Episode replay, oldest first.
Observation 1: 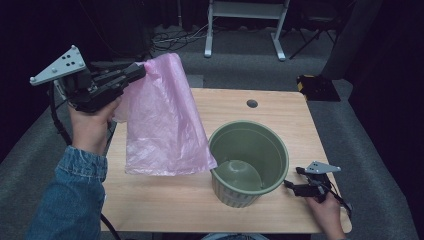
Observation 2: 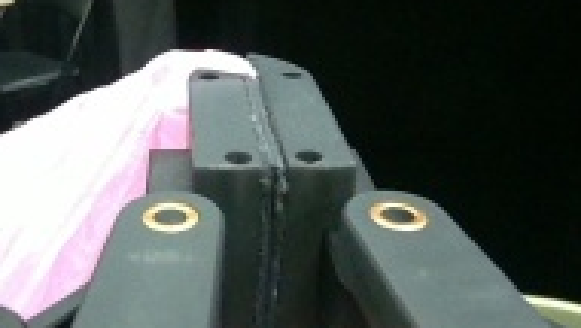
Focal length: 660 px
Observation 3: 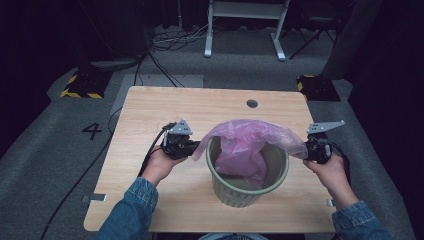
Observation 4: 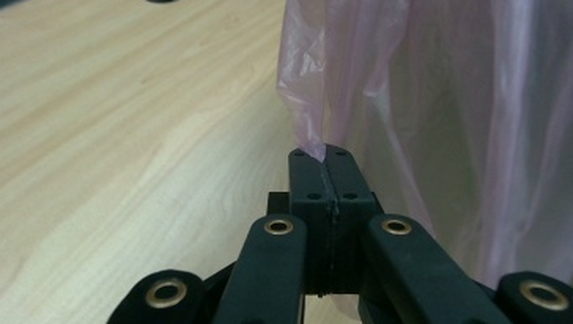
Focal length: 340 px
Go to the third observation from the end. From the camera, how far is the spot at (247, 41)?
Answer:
The camera is 5.3ft from the spot at (247, 41).
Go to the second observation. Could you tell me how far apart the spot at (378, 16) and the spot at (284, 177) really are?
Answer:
Roughly 4.5ft.
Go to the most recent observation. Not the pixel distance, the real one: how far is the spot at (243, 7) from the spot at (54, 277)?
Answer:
The distance is about 1.1ft.
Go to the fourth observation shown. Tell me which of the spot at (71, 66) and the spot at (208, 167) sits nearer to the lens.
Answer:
The spot at (208, 167) is closer.
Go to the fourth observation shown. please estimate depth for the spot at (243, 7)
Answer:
Around 1.3ft.
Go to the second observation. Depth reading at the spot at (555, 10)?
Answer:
Roughly 4.0ft.
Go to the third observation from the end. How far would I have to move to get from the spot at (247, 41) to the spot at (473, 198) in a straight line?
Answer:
Around 2.0ft.
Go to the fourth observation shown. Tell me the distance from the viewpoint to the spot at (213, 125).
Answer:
The depth is 0.9ft.
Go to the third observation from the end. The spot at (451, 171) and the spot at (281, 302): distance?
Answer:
~4.5ft
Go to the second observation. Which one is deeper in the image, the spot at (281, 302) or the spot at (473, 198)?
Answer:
The spot at (473, 198) lies farther out.
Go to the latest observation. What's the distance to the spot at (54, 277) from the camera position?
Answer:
Roughly 0.7ft.
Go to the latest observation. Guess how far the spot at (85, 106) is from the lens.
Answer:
0.9ft.
